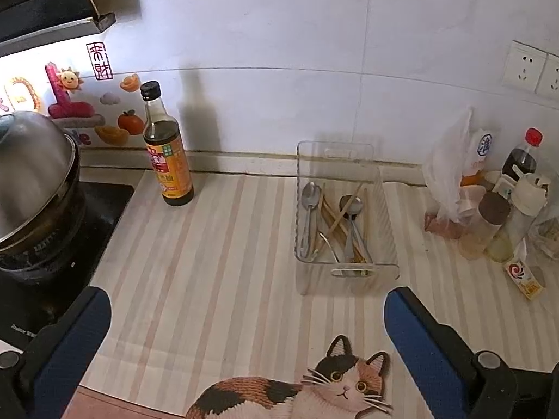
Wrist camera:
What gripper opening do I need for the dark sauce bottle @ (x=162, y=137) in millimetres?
Approx. 58 millimetres.
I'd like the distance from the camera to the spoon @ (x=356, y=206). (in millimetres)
Approx. 595 millimetres.
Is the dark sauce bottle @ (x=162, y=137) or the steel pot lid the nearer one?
The steel pot lid.
